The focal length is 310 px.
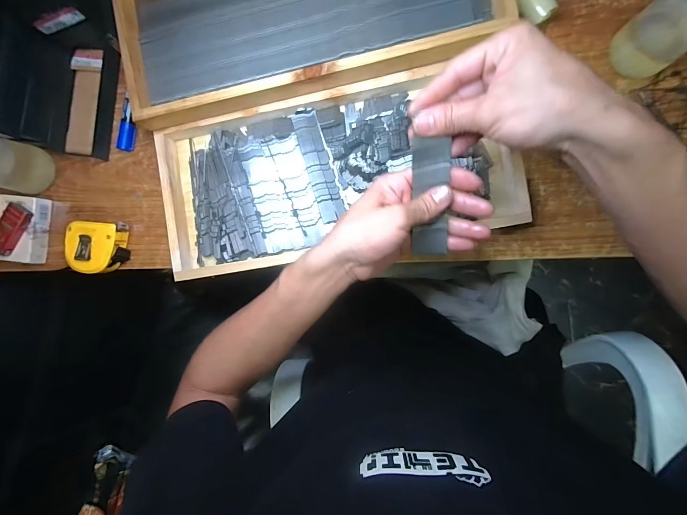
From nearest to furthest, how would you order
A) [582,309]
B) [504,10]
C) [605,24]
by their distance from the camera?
[504,10] < [605,24] < [582,309]

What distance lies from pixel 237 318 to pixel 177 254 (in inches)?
5.24

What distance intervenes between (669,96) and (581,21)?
13.3 centimetres

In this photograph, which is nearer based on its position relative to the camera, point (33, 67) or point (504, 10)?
point (504, 10)

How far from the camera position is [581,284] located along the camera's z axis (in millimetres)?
1031

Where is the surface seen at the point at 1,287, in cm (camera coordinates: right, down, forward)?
(-66.9, 5.9, 61.2)

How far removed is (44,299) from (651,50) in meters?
1.01

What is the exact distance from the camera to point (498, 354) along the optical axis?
20.24 inches

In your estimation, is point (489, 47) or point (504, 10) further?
point (504, 10)

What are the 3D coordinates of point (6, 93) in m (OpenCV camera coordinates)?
(-0.396, -0.193, 0.367)

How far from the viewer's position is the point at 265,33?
370mm

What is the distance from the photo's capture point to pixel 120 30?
367 millimetres

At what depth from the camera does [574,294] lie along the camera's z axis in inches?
41.40

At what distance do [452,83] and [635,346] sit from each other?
1.658 ft

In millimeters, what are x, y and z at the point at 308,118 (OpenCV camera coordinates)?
(-43, -173, 388)

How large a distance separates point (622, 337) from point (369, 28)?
1.924 feet

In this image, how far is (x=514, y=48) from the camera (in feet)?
0.70

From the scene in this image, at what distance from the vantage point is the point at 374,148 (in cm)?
39.1

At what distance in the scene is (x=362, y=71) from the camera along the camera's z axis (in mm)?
345

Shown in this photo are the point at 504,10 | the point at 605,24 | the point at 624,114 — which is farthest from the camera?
the point at 605,24

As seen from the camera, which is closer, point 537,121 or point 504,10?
point 537,121

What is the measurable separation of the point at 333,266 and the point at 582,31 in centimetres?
40.9

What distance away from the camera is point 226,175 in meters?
0.39
